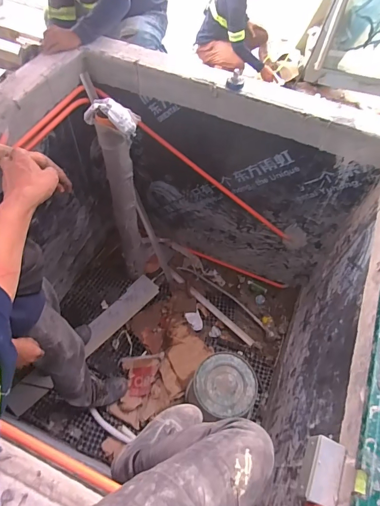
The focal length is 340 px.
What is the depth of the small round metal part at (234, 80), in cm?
121.2
